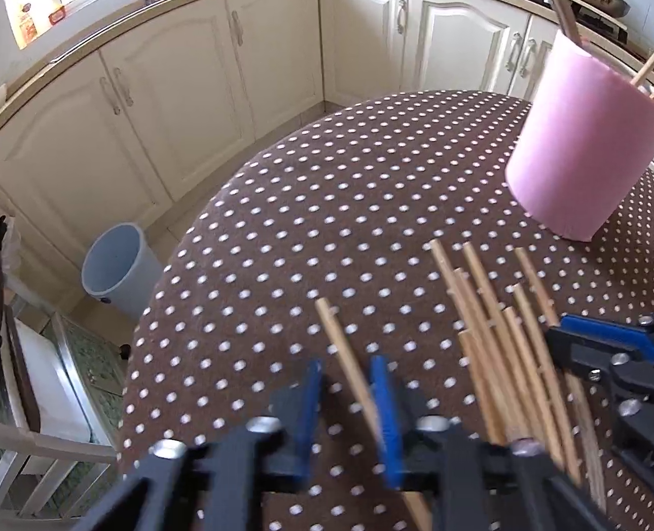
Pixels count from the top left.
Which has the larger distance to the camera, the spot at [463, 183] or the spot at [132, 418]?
The spot at [463, 183].
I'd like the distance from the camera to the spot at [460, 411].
112 millimeters.
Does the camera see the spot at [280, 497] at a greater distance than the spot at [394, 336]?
No.
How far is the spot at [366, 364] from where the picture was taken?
126 millimeters.
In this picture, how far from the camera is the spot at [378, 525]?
90 millimeters.
